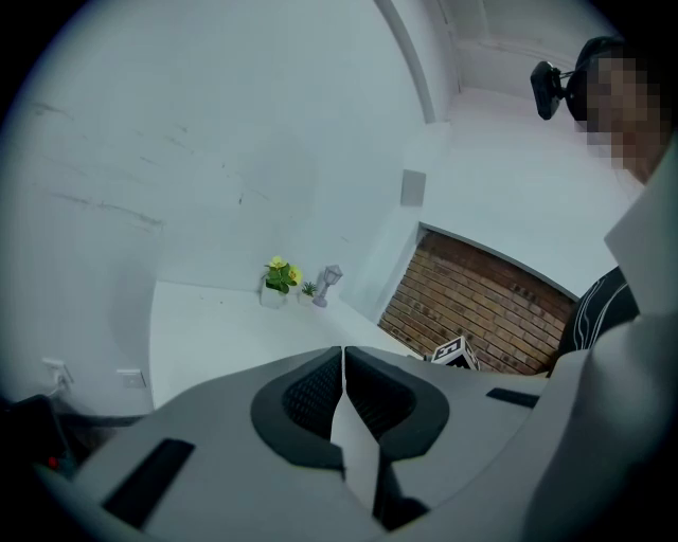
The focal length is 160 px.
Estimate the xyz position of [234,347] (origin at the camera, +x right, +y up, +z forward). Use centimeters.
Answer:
(-20.5, -15.1, 26.1)

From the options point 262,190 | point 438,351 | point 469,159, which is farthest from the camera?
point 469,159

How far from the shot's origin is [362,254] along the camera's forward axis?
34.76 inches

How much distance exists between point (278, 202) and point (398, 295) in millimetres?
972

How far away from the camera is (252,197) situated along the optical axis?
36.5 cm

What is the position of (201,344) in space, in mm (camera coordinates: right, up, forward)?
(-249, -135, 221)

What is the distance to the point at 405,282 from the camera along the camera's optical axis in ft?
3.55

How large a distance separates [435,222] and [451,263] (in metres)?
0.29

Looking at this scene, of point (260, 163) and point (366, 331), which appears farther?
point (366, 331)

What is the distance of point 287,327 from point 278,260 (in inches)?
7.51

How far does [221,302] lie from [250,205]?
0.26 m

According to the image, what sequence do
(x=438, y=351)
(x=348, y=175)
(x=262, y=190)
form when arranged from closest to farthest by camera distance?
(x=438, y=351) → (x=262, y=190) → (x=348, y=175)

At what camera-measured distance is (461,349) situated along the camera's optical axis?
0.20m

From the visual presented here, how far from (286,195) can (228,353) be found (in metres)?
0.42

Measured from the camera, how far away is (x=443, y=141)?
76.5 centimetres

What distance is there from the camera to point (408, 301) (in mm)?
1046

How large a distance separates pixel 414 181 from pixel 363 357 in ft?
3.35

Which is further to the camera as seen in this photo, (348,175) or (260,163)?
(348,175)

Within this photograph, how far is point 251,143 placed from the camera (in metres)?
0.29

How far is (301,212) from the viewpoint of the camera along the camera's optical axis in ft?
1.62

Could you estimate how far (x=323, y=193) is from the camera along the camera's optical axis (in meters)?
0.52

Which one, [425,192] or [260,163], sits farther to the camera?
[425,192]

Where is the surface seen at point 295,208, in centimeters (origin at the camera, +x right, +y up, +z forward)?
(-13.9, 19.5, 47.1)
